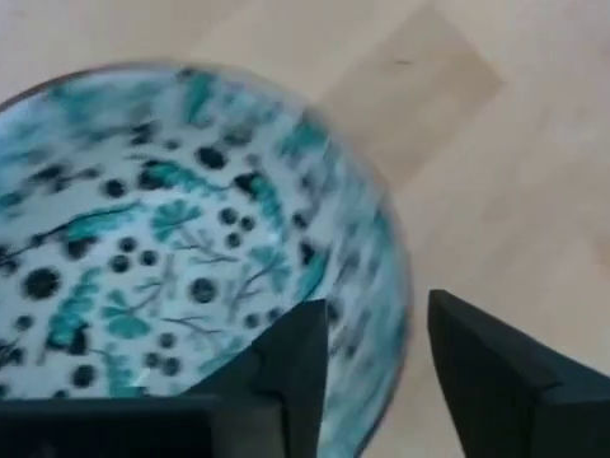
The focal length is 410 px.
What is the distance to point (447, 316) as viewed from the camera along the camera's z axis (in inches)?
3.41

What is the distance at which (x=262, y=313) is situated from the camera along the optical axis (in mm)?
142

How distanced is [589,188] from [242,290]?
150 mm

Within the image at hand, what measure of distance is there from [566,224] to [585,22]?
0.09 m

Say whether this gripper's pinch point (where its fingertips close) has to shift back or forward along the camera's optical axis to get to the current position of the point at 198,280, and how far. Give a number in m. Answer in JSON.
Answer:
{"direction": "forward", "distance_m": 0.033}

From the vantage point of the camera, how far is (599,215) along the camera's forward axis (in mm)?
167

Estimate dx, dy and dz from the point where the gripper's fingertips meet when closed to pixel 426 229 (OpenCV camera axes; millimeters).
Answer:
(30, -20, 52)

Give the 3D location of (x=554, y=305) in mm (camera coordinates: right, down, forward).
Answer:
(104, 32, 163)

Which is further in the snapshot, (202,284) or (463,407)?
(202,284)

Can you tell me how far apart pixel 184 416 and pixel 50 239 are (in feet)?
0.35

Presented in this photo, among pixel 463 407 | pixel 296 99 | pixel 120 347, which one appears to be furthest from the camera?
pixel 296 99

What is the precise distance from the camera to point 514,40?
0.17 meters

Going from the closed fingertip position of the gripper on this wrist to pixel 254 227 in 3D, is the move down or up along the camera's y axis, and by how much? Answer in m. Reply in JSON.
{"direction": "up", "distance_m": 0.021}

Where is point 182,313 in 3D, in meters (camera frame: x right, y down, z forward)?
(-0.041, 0.028, 0.141)

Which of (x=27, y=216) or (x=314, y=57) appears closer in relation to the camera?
(x=27, y=216)

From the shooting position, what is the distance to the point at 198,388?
0.203 feet

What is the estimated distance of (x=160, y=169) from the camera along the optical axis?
125 millimetres

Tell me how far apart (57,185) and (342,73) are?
0.10 m

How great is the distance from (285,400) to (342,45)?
0.14m

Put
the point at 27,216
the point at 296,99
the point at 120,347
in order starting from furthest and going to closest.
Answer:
the point at 296,99 → the point at 120,347 → the point at 27,216

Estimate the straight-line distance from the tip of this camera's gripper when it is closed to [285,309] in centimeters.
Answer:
4.1

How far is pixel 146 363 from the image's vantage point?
137 millimetres

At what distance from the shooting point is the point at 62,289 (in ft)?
0.42

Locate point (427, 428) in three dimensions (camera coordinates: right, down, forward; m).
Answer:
(0.048, 0.078, 0.157)

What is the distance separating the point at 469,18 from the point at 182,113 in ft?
0.42

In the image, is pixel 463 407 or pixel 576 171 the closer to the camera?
pixel 463 407

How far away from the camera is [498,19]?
0.17 m
